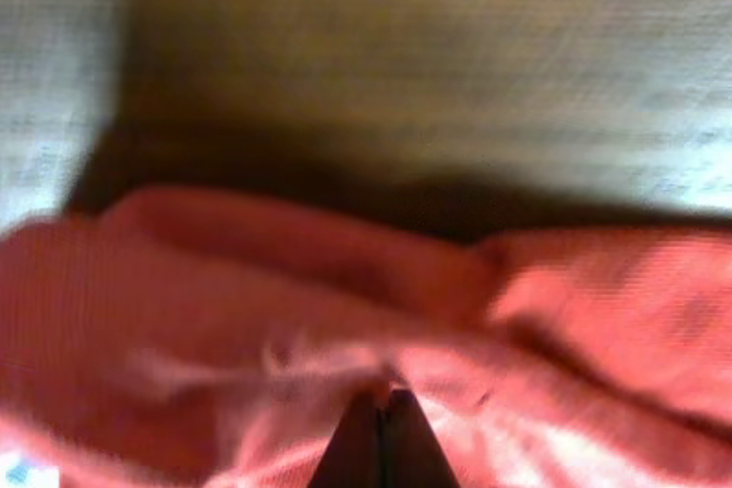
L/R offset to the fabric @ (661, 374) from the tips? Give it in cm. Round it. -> right by 5 centimetres
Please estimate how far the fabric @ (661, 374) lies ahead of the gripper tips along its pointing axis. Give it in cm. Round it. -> 1 centimetre
